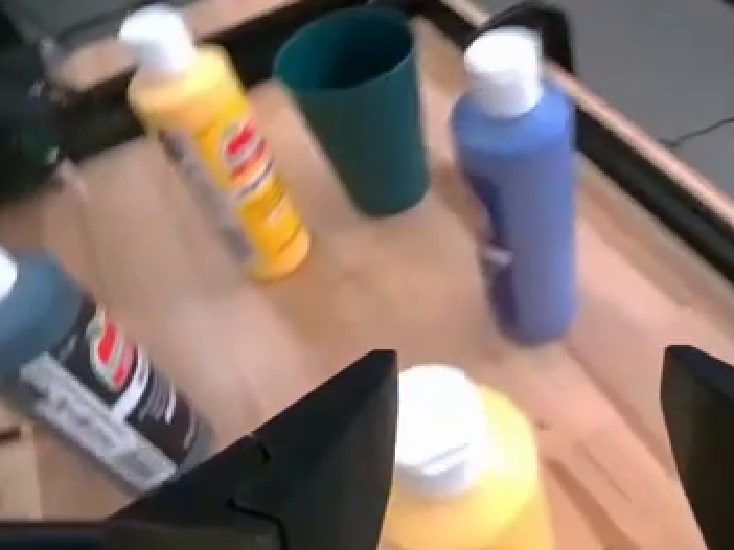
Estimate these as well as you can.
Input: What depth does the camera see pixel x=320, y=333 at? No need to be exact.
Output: Depth: 40 cm.
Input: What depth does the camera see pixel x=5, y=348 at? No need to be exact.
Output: Depth: 26 cm.
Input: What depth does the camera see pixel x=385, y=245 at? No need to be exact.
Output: Depth: 42 cm.
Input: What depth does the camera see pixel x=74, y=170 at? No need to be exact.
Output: Depth: 56 cm.
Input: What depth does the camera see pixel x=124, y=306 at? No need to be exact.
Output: Depth: 45 cm.
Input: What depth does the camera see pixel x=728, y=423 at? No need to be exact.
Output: Depth: 8 cm.
